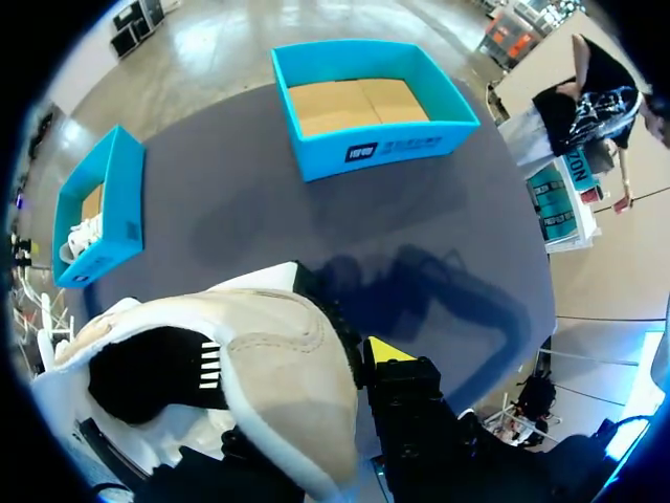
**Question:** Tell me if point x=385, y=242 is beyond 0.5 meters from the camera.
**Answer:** no

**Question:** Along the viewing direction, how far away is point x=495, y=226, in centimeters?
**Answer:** 47.9 centimeters

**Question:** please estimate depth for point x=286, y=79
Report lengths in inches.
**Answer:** 15.3 inches

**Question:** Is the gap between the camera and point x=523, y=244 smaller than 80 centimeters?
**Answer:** yes

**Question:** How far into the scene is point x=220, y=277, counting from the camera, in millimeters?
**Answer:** 367 millimeters

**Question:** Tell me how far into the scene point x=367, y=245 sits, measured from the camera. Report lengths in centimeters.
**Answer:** 41.8 centimeters

